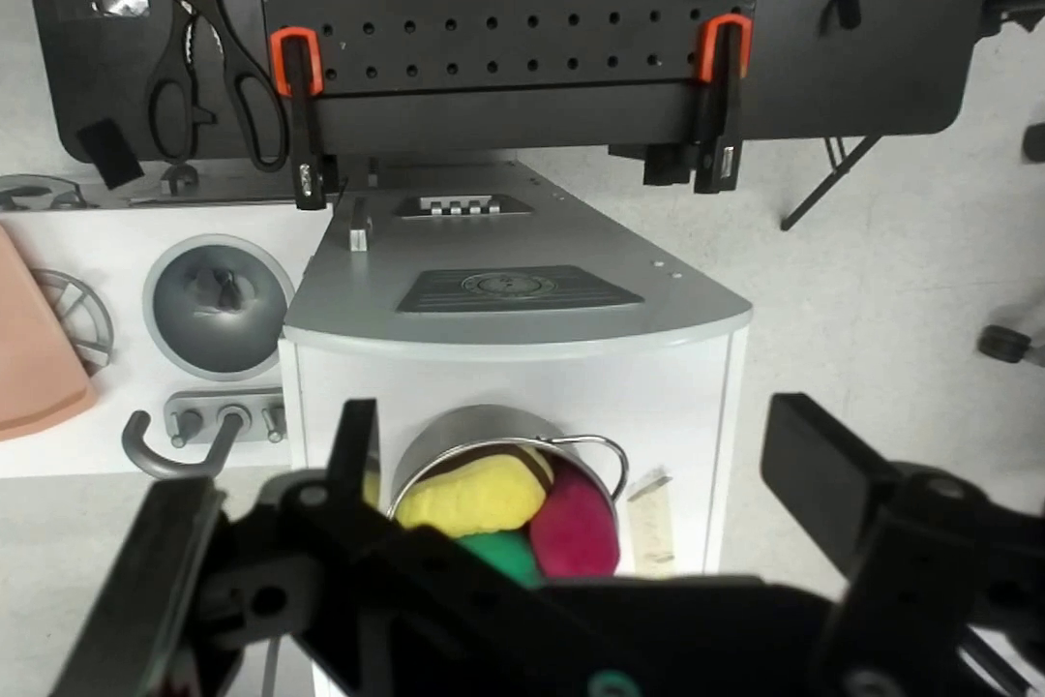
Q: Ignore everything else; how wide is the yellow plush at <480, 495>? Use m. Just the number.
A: 0.04
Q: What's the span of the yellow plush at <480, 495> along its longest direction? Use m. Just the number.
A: 0.08
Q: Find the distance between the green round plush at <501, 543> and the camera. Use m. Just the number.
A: 0.36
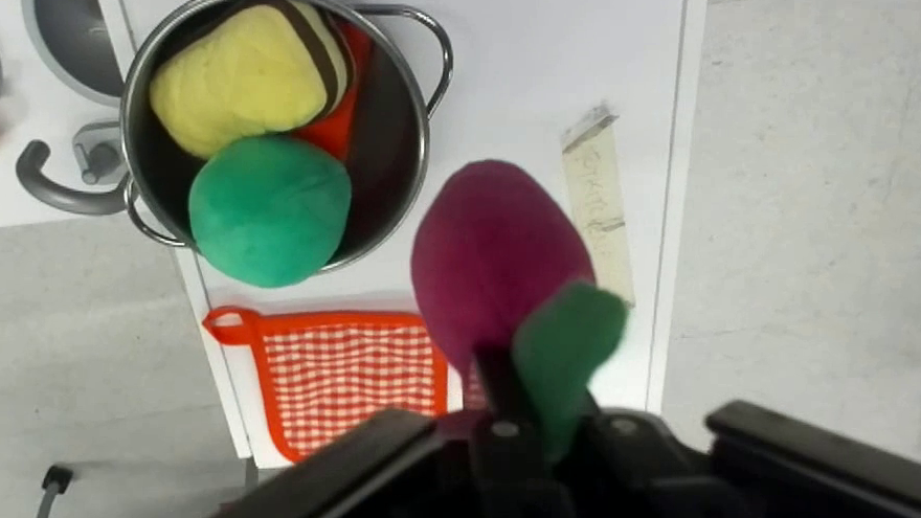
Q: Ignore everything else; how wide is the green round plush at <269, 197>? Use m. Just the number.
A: 0.06
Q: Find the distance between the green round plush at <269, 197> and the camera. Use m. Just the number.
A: 0.29
